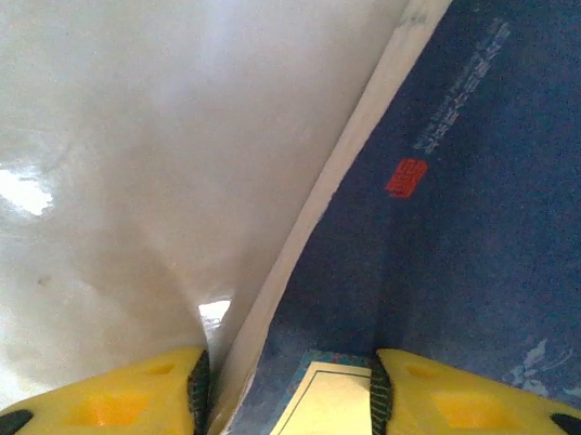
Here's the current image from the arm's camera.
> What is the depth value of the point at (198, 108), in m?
About 0.073 m.
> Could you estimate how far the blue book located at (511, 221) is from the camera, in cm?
About 8.6 cm.
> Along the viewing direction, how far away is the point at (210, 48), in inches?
It's 2.7 in away.
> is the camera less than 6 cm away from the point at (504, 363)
nope
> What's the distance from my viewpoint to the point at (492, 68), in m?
About 0.073 m.
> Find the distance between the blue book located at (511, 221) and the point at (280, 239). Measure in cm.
4.7 cm or so.
